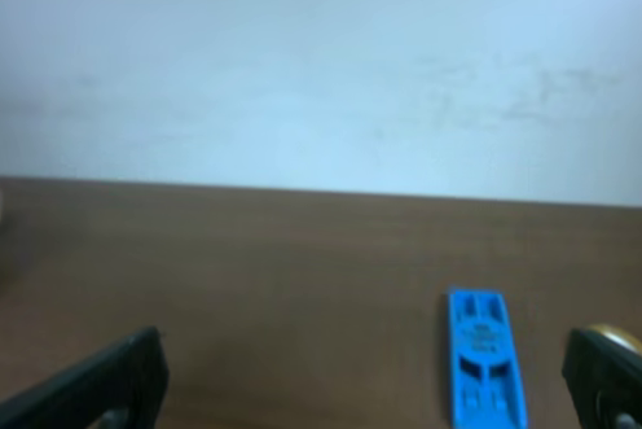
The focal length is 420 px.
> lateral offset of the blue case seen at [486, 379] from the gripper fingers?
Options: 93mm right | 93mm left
93mm right
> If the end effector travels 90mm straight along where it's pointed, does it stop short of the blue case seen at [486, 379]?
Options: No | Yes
Yes
